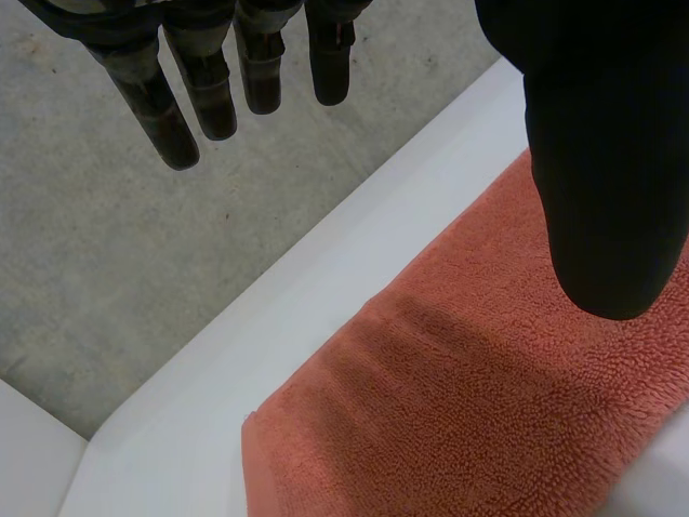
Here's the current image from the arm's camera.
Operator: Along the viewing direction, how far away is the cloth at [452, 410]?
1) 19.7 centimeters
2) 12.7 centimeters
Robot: 1
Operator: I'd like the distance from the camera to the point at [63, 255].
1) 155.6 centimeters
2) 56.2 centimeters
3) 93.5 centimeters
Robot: 2
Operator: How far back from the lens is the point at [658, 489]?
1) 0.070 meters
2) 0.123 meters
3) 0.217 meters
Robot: 2
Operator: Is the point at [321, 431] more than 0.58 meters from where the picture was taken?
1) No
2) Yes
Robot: 1
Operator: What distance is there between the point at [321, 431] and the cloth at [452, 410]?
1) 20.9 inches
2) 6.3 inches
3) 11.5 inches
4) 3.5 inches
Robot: 4
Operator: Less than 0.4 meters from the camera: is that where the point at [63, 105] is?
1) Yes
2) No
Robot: 2
